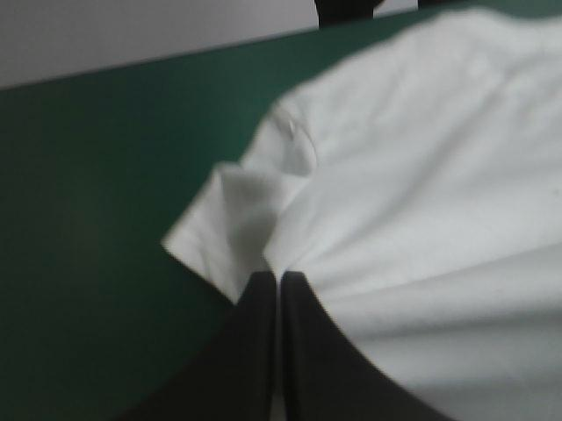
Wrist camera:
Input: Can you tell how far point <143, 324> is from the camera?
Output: 31.6 centimetres
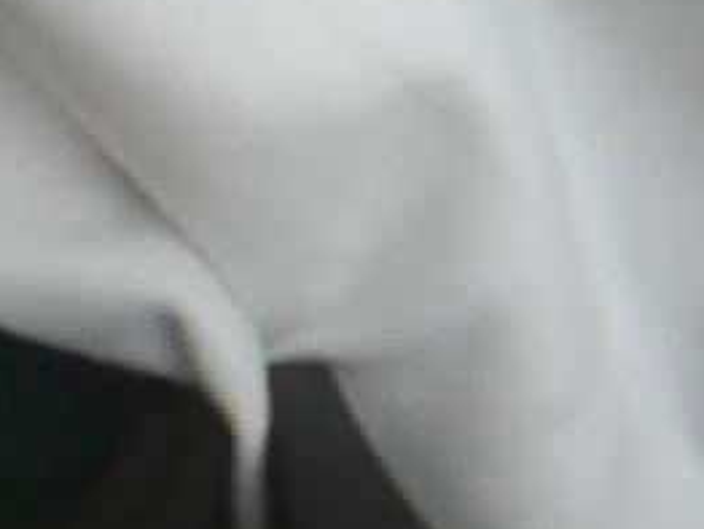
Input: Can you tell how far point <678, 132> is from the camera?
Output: 12.5 centimetres
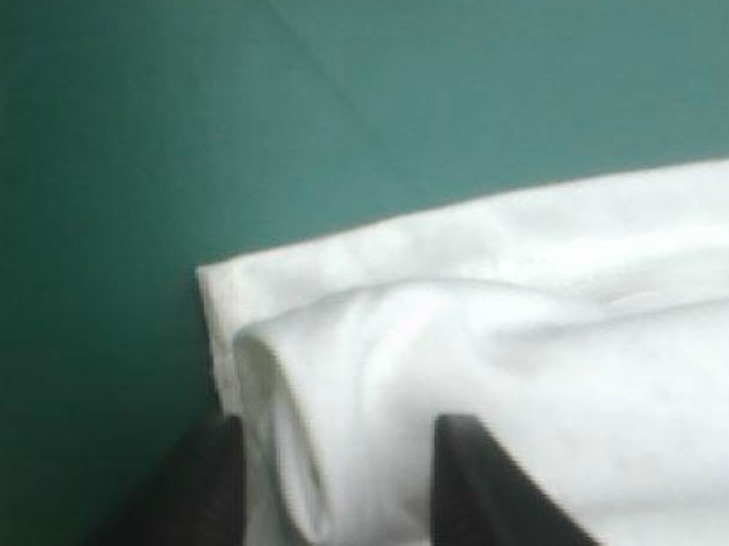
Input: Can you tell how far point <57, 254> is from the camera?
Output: 17.1 centimetres
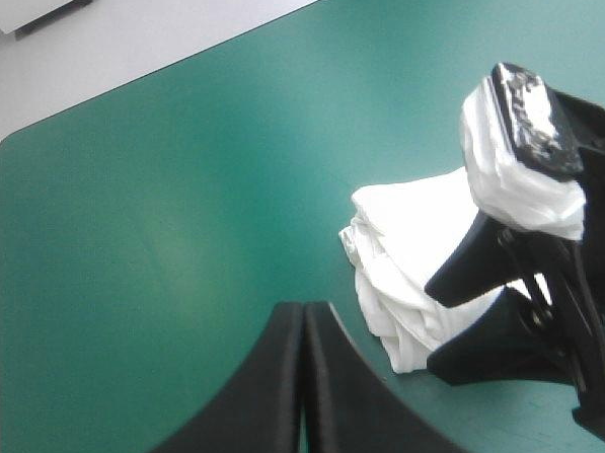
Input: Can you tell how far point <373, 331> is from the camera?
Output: 42.1 centimetres
